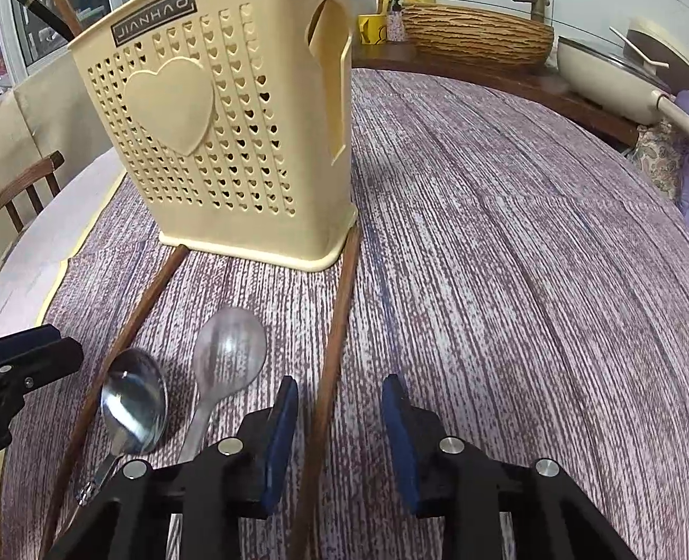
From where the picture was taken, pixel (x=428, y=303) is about 16 centimeters away.
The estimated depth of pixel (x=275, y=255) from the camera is 18 centimeters.
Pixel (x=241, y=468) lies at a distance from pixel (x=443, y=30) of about 77 centimeters.
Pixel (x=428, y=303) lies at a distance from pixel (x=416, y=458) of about 9 centimeters.
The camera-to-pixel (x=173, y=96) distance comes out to 11 centimeters.
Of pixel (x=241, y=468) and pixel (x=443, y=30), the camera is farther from pixel (x=443, y=30).
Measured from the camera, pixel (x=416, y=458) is 7 centimeters away.
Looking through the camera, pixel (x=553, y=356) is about 13 centimeters away.
